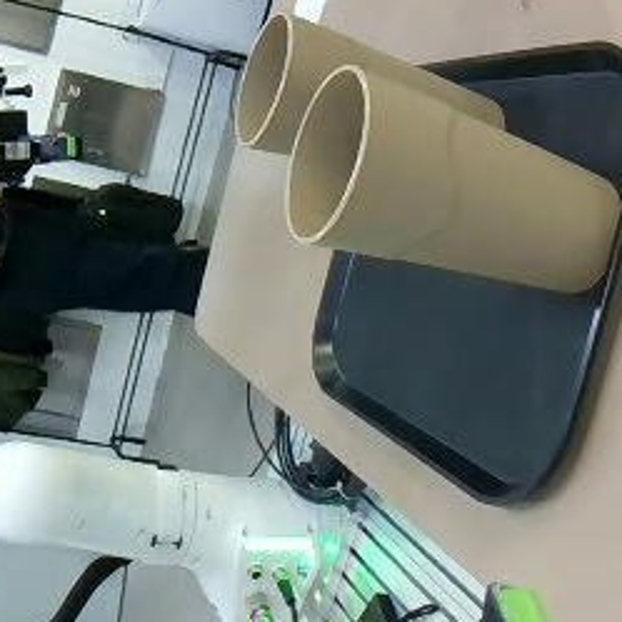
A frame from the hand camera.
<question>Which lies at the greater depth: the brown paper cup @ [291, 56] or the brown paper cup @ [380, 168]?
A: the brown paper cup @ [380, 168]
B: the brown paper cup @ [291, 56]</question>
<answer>B</answer>
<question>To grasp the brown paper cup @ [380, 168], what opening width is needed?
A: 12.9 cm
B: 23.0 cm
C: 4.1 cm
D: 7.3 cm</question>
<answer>D</answer>
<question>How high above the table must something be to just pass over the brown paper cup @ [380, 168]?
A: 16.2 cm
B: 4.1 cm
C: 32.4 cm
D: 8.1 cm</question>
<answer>A</answer>
